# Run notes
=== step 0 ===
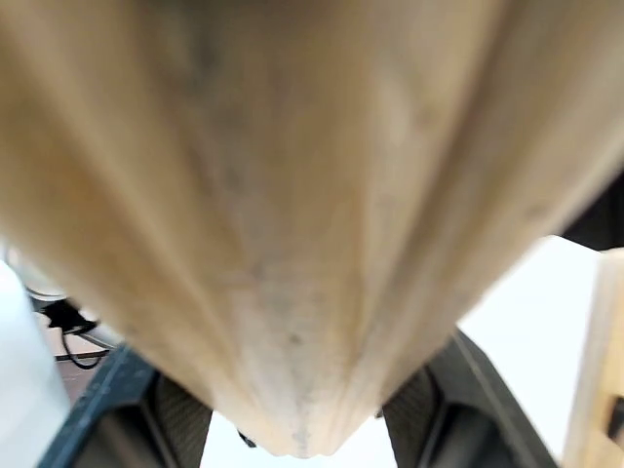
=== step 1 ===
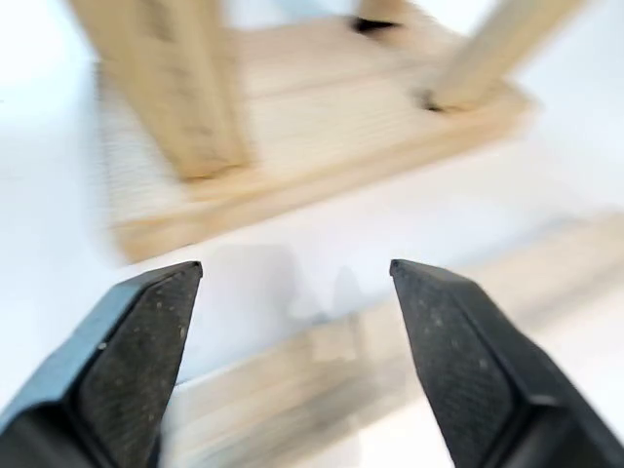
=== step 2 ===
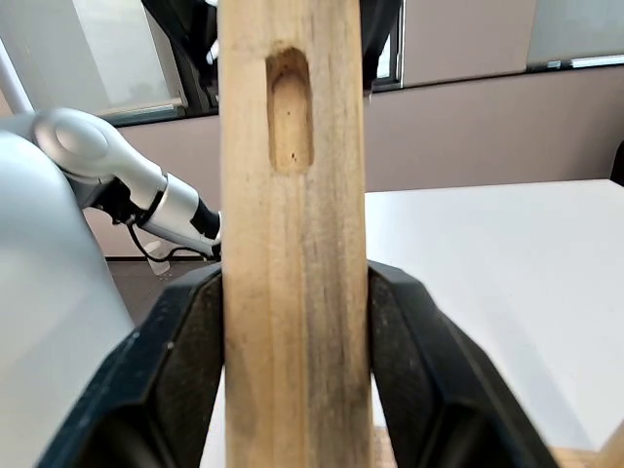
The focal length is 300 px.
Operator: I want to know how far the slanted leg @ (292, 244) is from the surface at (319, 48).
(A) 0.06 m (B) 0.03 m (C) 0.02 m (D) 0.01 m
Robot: A
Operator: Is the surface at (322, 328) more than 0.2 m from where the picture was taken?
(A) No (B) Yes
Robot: A
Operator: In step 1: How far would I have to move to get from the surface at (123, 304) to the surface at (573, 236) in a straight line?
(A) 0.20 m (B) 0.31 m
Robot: A
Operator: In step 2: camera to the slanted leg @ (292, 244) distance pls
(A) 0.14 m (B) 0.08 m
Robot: B
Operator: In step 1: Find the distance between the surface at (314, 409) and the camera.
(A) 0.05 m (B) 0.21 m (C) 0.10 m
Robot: C
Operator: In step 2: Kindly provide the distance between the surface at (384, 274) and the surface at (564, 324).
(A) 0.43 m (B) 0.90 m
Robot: A
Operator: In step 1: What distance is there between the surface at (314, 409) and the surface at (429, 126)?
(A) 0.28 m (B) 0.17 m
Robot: B
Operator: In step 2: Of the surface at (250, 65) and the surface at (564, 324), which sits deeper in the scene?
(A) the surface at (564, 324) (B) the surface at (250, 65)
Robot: A
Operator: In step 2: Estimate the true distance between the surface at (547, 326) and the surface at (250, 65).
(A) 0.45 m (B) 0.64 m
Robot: A
